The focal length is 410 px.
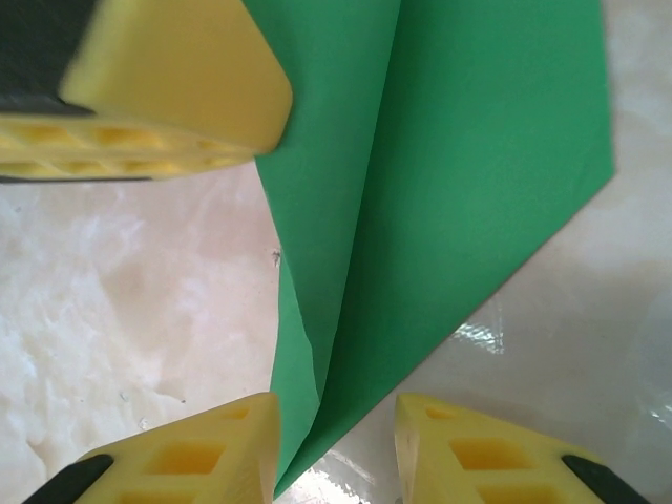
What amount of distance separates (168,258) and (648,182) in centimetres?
15.7

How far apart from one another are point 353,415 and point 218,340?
0.183 feet

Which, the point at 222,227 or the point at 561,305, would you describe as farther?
the point at 222,227

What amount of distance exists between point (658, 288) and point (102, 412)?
0.189 metres

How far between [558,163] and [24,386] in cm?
23.3

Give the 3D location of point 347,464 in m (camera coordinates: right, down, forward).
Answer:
(0.003, 0.059, 0.116)

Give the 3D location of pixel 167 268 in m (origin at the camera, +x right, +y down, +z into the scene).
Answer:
(-0.067, 0.005, 0.163)

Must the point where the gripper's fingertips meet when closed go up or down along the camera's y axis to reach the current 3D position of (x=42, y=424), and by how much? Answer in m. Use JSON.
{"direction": "down", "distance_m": 0.038}

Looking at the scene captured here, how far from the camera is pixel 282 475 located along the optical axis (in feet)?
0.400

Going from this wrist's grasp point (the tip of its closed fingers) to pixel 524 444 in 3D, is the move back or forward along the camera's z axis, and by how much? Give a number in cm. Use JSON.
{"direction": "back", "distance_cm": 2.7}

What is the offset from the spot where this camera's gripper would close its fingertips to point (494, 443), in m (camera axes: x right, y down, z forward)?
(0.026, -0.004, -0.024)

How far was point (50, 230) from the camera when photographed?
204 mm

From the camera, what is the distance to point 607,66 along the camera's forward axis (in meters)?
0.108

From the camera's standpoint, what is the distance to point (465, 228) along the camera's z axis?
11.5 cm

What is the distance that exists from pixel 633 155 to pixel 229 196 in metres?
0.127

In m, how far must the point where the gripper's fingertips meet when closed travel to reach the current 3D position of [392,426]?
0.027

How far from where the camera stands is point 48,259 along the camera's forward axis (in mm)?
199

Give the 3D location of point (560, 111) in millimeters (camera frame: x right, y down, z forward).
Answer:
(60, -39, 110)

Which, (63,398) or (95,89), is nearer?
(95,89)

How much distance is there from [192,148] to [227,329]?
9.0 cm

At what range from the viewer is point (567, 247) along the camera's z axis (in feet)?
0.339

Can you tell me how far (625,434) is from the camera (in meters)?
0.091

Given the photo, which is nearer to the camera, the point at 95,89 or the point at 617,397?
the point at 95,89

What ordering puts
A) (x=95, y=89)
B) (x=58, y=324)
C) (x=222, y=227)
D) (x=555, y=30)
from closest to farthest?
1. (x=95, y=89)
2. (x=555, y=30)
3. (x=222, y=227)
4. (x=58, y=324)

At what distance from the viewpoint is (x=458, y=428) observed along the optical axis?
0.235ft

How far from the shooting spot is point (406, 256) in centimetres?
12.1

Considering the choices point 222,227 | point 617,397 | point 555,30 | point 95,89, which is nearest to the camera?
point 95,89
